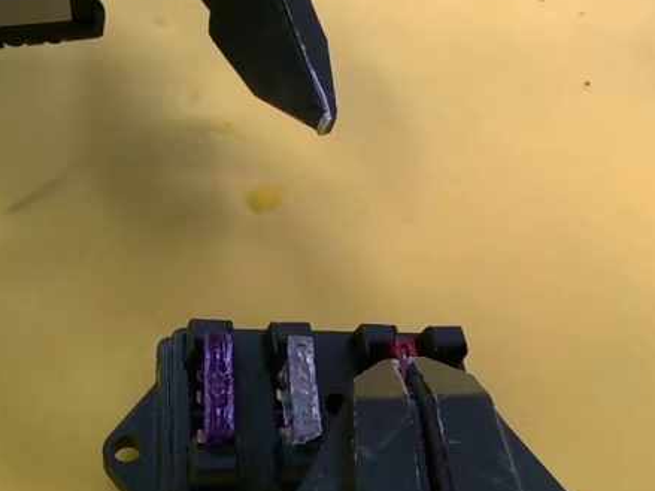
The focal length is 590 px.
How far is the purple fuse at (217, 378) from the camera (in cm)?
11.1
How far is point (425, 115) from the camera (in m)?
0.196
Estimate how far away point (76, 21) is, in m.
0.147
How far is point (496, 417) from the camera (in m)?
0.075
